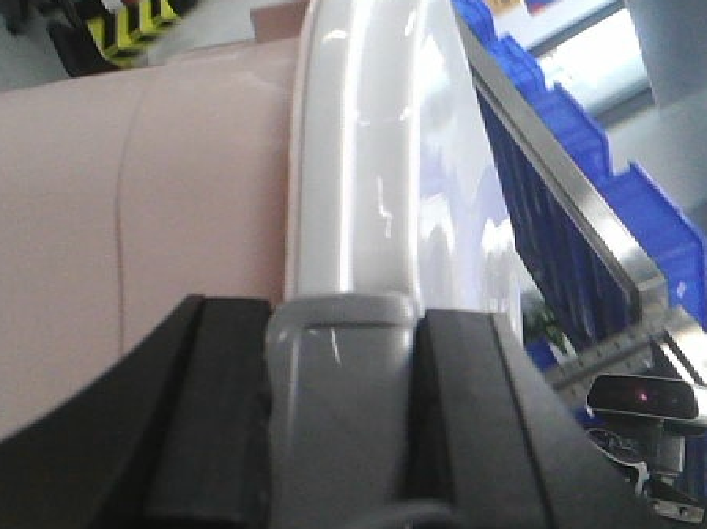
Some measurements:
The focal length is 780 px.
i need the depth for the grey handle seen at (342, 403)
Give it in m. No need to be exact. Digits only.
0.10
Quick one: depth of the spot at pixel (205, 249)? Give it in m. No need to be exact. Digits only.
0.14
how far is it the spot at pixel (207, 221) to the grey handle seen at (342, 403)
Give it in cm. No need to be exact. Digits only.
5
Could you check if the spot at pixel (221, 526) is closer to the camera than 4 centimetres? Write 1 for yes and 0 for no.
0
